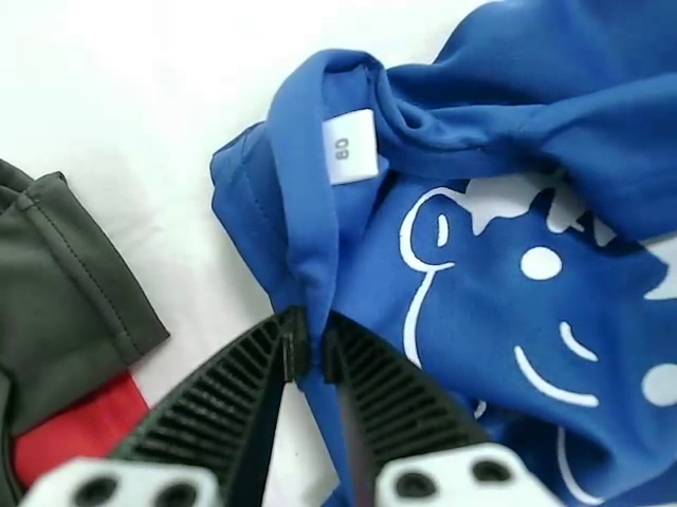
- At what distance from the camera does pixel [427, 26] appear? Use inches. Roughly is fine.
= 6
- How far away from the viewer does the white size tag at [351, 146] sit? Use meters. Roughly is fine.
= 0.14
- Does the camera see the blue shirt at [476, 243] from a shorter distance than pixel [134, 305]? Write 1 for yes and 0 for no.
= 1
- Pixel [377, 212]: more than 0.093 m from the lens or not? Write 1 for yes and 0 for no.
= 1
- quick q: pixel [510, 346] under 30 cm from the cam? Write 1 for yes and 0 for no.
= 1
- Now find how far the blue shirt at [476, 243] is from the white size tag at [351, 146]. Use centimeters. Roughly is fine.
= 5
